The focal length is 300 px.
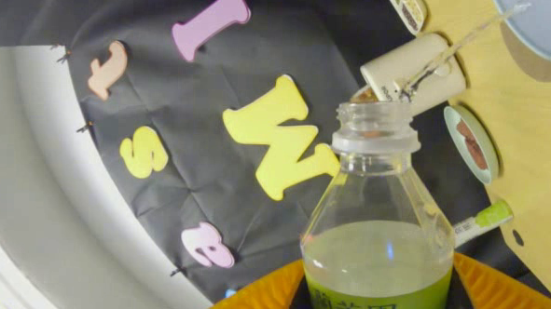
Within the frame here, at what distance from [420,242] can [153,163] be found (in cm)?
121.5

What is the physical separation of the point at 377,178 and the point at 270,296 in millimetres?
70

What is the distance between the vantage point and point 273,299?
10.8cm

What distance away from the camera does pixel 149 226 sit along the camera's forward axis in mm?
1337

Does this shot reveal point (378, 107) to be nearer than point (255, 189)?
Yes

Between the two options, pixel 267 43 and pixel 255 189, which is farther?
pixel 255 189

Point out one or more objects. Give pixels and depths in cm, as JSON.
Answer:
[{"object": "uncapped bottle", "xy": [378, 257], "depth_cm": 9.2}]

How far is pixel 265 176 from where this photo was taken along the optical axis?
99.2 cm

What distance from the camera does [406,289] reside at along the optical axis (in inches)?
3.51

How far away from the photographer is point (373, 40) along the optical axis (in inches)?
27.88

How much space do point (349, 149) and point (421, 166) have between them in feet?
2.517

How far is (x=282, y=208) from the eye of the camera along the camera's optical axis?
3.333 ft

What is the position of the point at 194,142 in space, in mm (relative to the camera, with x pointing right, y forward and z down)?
(-297, 1055, -42)

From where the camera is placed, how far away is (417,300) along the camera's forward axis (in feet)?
0.294

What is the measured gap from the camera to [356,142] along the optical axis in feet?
0.336

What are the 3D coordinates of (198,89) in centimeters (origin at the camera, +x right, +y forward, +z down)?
(-27.4, 97.6, -23.7)

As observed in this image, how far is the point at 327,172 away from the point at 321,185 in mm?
57

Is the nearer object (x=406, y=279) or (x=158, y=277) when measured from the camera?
(x=406, y=279)
